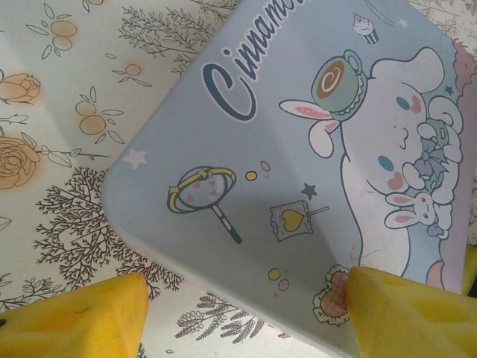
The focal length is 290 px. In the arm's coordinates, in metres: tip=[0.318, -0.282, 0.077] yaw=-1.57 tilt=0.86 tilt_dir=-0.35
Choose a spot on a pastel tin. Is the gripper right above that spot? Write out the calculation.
Pastel tin: at (298, 134)
Going straight down, the gripper lands at: (246, 285)
Gap right in the picture ≈ 0.014 m
Gap up in the picture ≈ 0.050 m
Picture right, in the arm's axes = (cos(yaw), sin(yaw)) = (cos(-1.57), sin(-1.57)) = (0.001, -1.000)
Picture up, in the arm's axes = (-sin(yaw), cos(yaw)) = (1.000, 0.001)
Move = gap right × picture right + gap up × picture up = 0.014 × (0.001, -1.000) + 0.050 × (1.000, 0.001) = (0.050, -0.014) m
New position = tip + move = (0.318, -0.282) + (0.050, -0.014) = (0.368, -0.296) m
Distance to move = √(0.050² + (-0.014)²) = 0.052 m
Lined up (within 0.02 m)? 0.052 ≥ 0.02, so no
